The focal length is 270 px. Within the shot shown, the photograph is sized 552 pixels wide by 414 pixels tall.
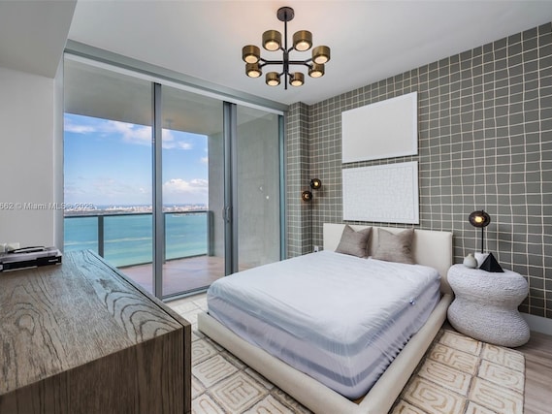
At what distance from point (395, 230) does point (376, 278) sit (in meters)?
1.23

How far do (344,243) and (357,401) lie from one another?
7.48 ft

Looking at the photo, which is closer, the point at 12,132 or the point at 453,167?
the point at 12,132

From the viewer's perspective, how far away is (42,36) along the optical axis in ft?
5.67

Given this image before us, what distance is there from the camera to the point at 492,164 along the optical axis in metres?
2.82

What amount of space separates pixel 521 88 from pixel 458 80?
593 millimetres

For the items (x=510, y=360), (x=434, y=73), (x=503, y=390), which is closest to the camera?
(x=503, y=390)

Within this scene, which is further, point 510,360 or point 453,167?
point 453,167

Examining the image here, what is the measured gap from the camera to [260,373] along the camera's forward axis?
76.4 inches

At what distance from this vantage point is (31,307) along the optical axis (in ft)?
2.91

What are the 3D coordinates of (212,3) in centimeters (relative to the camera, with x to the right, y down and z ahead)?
(-51, -165, 218)

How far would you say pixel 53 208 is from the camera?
2.45 metres

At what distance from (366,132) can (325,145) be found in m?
0.76

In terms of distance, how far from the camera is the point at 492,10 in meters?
2.30

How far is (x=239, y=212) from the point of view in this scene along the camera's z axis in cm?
412

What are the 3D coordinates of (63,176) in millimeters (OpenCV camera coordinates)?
(-2139, -303, 2737)

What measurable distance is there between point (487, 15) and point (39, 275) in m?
3.79

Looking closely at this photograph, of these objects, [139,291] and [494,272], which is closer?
[139,291]

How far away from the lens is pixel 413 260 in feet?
10.4

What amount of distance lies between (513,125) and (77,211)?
4593 mm

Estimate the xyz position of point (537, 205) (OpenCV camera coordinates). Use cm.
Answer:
(253, -2, 255)

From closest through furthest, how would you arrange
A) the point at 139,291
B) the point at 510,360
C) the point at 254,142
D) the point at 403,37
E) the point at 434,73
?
the point at 139,291 < the point at 510,360 < the point at 403,37 < the point at 434,73 < the point at 254,142

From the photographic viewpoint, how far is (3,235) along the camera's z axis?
86.5 inches
